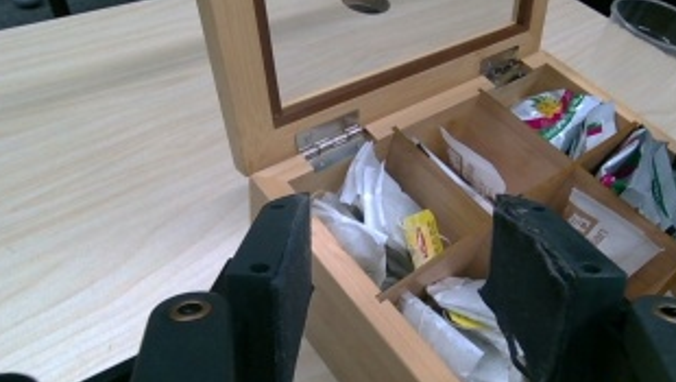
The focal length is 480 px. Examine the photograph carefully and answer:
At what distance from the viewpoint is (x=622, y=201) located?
0.23m

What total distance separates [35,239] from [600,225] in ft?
0.98

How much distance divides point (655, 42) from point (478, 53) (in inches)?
5.44

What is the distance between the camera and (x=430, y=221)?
22.9 cm

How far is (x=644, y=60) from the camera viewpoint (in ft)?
1.07

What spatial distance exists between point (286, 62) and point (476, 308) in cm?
13.5

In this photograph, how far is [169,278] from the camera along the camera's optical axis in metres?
0.26

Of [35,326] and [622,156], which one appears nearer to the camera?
[35,326]

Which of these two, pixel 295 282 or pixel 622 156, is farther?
pixel 622 156

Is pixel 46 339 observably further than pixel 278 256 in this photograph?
Yes

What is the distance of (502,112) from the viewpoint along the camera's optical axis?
269 millimetres

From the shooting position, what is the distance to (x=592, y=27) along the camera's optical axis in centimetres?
50.7

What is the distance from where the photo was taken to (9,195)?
0.913ft

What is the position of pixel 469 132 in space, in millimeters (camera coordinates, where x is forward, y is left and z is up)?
(287, -81, 36)

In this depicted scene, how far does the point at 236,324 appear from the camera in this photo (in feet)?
0.25

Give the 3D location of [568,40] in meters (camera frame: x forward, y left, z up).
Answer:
(0.481, -0.237, 0.155)

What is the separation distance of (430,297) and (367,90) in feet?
0.35

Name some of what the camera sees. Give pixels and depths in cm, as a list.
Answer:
- cup [659, 25]: 34.8 cm
